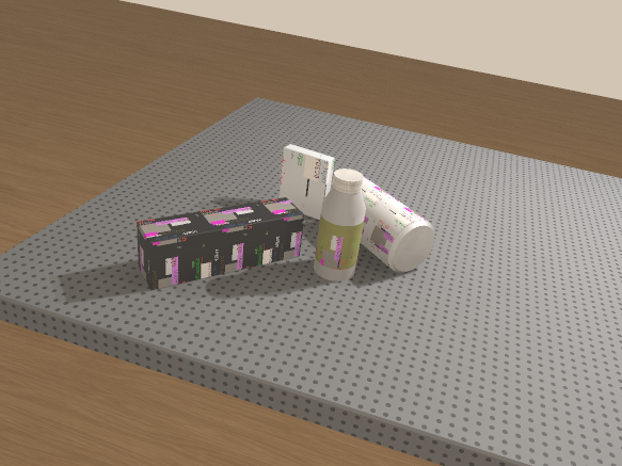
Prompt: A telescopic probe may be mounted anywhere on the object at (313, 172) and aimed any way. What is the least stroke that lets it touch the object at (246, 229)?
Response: Around 6.6 cm

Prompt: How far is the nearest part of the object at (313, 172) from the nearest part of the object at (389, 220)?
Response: Around 1.6 cm

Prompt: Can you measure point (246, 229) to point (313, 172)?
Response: Around 14.5 cm

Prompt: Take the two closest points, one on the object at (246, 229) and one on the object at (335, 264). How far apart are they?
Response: Around 2.0 cm

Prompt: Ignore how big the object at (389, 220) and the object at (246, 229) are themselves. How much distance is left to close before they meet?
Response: Around 6.2 cm

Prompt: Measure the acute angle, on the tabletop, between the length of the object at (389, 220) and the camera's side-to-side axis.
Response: Around 58°

